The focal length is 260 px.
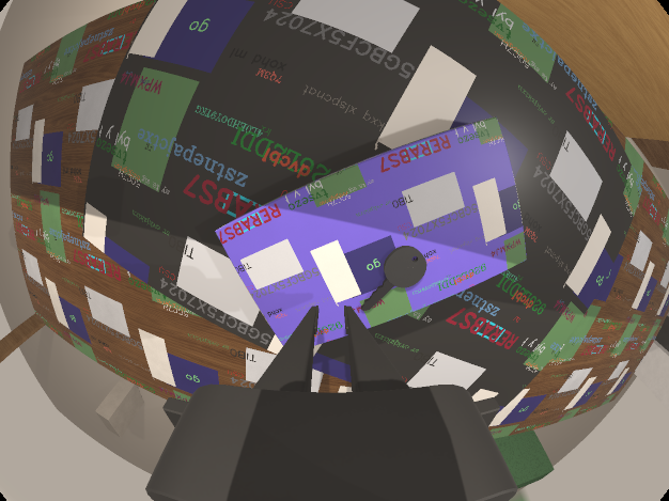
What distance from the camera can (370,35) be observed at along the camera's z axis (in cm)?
14.2

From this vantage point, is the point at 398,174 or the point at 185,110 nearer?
the point at 398,174

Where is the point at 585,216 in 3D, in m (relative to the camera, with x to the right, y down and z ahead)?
(0.268, -0.037, 0.178)

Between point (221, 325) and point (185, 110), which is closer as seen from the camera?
point (185, 110)

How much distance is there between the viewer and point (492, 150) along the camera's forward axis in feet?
0.429

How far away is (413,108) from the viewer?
16.0cm

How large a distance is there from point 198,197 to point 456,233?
0.638 feet

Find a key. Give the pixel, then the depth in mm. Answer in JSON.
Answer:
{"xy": [399, 272], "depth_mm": 155}

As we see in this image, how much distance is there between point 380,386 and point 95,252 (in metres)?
0.324

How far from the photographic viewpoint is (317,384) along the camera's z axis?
248 mm

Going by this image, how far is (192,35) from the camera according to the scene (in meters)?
0.137

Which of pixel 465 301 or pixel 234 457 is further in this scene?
pixel 465 301

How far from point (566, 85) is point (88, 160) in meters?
0.496

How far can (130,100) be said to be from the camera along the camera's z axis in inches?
6.05

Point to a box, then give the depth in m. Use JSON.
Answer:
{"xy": [375, 217], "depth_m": 0.148}

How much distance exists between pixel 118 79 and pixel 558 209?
1.468ft

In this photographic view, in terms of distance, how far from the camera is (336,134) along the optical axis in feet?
0.553

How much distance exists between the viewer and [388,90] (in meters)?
0.156

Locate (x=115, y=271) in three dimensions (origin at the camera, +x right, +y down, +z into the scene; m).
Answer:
(-0.244, 0.023, 0.212)
